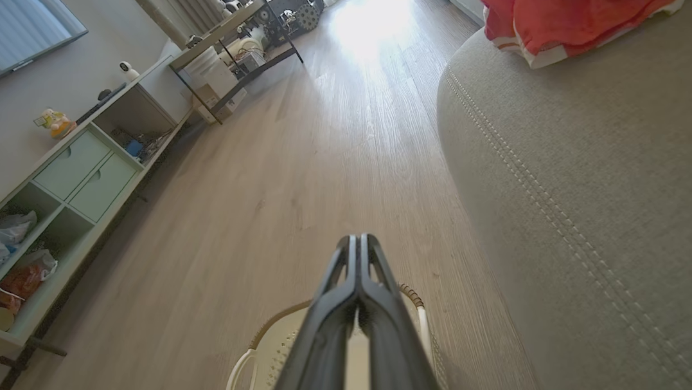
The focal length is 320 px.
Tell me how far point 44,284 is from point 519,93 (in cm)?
183.0

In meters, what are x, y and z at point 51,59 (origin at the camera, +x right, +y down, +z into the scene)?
(-1.804, -0.830, 1.941)

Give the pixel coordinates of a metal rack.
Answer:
(234, 46)

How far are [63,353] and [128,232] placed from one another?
0.699 metres

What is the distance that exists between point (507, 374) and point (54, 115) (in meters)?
2.282

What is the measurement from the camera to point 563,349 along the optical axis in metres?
0.216

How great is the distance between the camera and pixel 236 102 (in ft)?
8.103

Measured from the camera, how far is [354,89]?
1.467 metres

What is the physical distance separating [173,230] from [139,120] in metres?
1.109

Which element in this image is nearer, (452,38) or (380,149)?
(380,149)

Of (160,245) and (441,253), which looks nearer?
(441,253)

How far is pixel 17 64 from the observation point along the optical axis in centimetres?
174.0

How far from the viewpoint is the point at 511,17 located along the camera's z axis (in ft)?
0.856

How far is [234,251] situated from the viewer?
1068 mm

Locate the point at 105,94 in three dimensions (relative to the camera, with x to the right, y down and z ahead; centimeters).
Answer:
(-152.5, -63.5, 203.8)

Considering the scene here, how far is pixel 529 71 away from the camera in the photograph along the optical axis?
11.61 inches

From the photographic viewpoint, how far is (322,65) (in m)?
2.016

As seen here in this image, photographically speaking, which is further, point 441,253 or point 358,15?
point 358,15
